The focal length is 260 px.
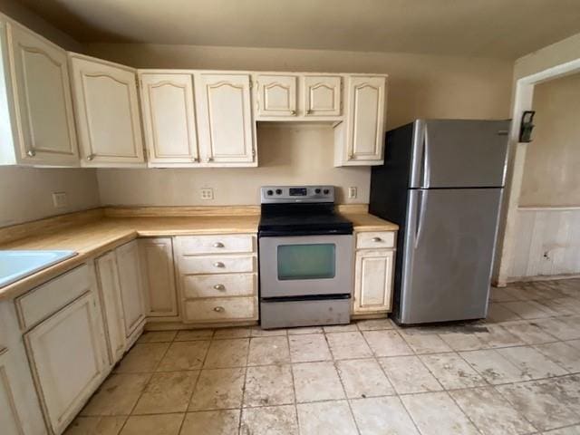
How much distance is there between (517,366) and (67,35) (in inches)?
156

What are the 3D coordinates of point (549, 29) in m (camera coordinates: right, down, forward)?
(1.94, -1.40, 1.92)

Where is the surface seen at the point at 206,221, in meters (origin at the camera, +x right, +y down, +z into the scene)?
(-0.71, 0.03, 2.17)

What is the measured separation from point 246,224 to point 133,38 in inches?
67.7

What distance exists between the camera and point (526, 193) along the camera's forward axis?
2764mm

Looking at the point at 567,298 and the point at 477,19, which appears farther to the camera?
the point at 567,298

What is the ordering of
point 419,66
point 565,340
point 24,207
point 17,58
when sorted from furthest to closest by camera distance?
point 419,66 → point 565,340 → point 24,207 → point 17,58

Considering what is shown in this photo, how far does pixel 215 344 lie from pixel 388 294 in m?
1.40

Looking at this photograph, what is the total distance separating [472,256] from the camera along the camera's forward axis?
1.95m

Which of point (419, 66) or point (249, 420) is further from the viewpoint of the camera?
point (419, 66)

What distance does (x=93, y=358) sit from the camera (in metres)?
1.40

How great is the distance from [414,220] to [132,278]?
2032 mm

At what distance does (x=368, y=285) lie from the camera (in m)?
2.07

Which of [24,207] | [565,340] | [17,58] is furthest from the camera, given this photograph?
[565,340]

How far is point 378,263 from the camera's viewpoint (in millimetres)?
2041

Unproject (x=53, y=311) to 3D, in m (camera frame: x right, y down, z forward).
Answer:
(-1.03, 0.41, 1.12)

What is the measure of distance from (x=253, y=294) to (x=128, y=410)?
3.14 feet

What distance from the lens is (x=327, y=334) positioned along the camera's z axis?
1.99m

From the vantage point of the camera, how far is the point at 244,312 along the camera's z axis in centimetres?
202

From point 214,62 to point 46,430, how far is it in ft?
8.26

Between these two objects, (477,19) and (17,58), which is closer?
(17,58)

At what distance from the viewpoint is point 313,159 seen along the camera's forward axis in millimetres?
2416

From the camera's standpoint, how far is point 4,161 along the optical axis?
1304 millimetres
